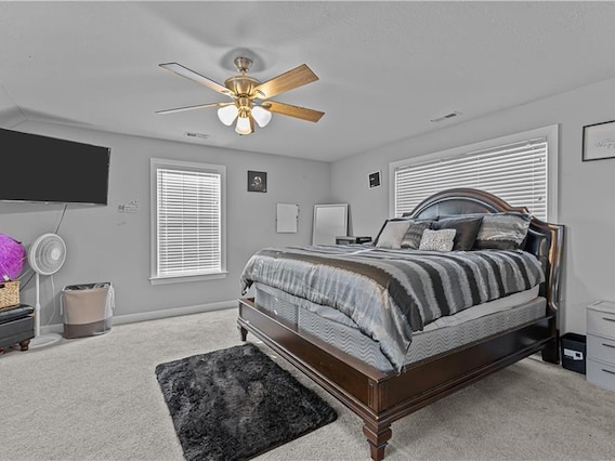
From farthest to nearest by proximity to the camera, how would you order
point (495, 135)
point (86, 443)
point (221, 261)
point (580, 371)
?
point (221, 261), point (495, 135), point (580, 371), point (86, 443)

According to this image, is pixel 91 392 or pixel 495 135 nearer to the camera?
pixel 91 392

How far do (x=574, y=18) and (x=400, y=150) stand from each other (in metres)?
2.72

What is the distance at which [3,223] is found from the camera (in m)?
3.33

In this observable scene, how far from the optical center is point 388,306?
171cm

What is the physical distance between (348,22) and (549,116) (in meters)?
2.44

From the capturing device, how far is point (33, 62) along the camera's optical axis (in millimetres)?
2202

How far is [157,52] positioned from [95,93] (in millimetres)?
1096

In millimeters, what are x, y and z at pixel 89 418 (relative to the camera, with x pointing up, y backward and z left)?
(-1215, -1963, 1411)

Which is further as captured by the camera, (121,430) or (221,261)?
(221,261)

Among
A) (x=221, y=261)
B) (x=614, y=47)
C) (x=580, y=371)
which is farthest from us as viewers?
(x=221, y=261)

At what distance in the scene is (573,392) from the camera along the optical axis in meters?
2.40

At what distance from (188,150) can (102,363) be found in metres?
2.96

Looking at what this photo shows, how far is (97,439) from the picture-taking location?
1.76m

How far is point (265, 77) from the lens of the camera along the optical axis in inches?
100.0

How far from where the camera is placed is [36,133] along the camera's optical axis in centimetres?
346

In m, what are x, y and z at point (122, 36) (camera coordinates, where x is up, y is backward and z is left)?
(1.23, -1.93, 1.17)

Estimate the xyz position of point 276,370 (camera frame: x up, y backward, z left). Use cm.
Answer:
(-118, -263, 26)

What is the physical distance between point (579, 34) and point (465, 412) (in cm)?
257

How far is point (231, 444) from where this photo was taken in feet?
5.68

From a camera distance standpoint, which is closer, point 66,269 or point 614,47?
point 614,47

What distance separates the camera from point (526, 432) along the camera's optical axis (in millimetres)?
1911

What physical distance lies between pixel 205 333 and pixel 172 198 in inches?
79.1
